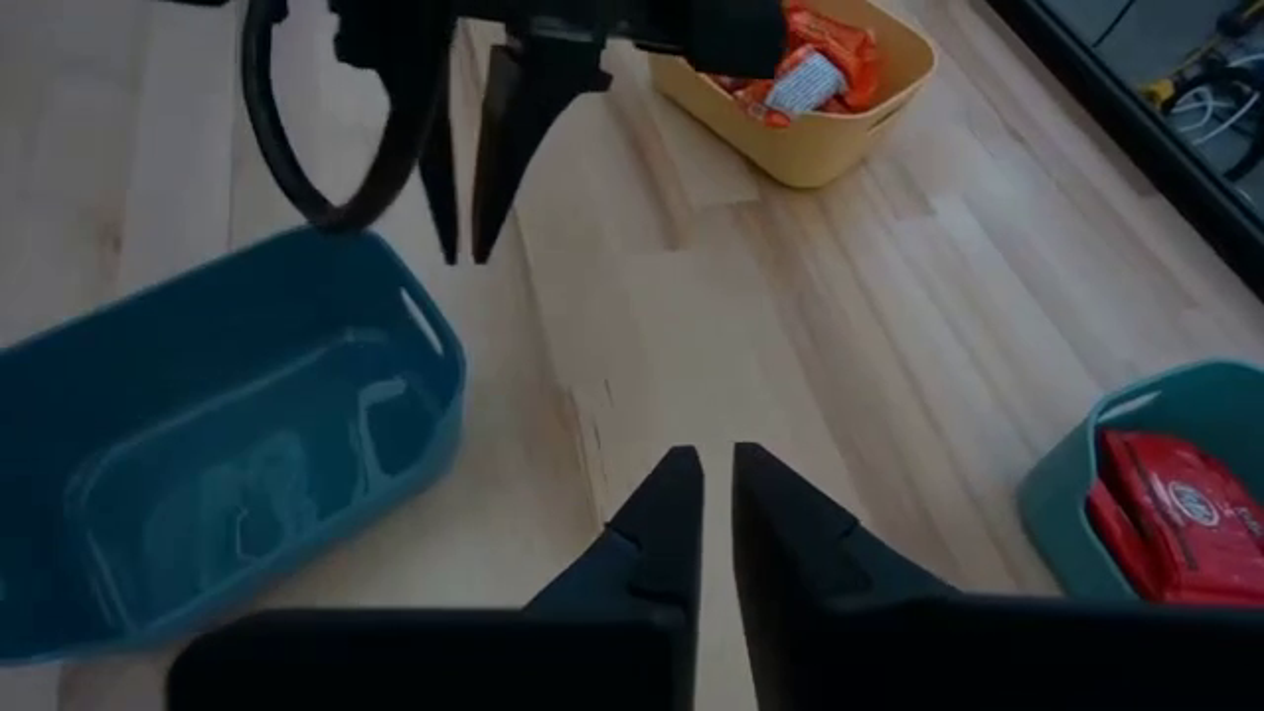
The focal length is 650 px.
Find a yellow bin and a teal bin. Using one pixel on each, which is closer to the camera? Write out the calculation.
Yellow bin: at (810, 151), depth ≈ 33.2 cm
Teal bin: at (230, 413), depth ≈ 26.1 cm
Depths: 26.1 < 33.2
Closer: teal bin
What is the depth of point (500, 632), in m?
0.036
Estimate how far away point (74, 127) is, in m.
0.337
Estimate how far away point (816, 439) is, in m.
0.283
